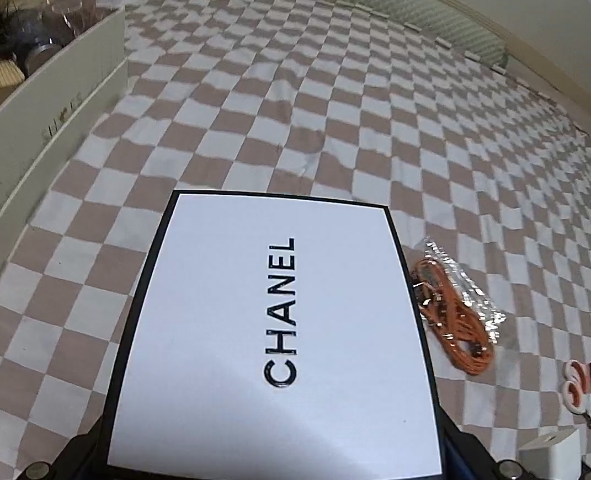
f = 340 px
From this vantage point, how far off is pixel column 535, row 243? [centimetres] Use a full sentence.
The camera sees pixel column 535, row 243 at a depth of 33 cm.
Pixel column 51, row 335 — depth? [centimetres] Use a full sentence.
The range from the camera to pixel column 51, row 335 is 16 cm.
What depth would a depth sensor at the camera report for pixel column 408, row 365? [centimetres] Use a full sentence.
The z-distance from the camera to pixel column 408, row 365 is 9 cm.
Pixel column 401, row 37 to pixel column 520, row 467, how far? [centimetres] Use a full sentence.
The vector from pixel column 401, row 37 to pixel column 520, row 467 has a length of 69 cm.
